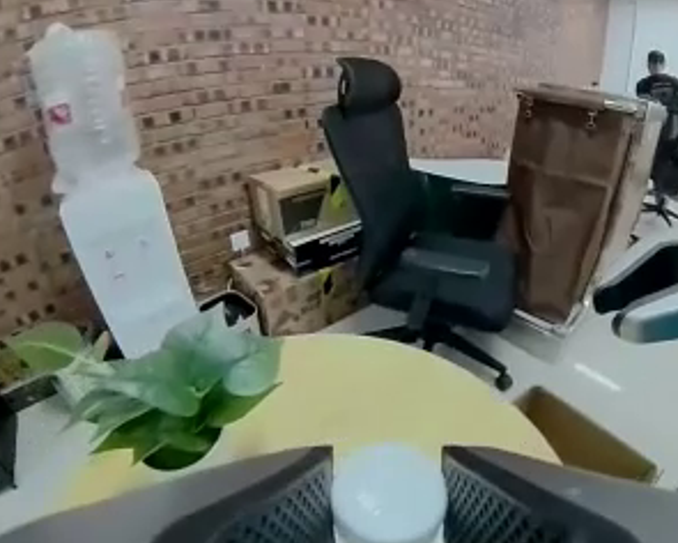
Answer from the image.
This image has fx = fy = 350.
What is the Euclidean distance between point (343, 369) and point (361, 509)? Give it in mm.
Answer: roughly 358 millimetres
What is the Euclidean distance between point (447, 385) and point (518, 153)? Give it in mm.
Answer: roughly 1174 millimetres
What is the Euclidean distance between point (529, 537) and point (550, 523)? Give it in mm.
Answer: roughly 9 millimetres
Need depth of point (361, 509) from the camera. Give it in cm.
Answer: roughly 9.3 centimetres
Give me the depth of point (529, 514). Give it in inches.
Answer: roughly 2.4 inches
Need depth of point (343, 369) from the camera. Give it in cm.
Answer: roughly 44.6 centimetres
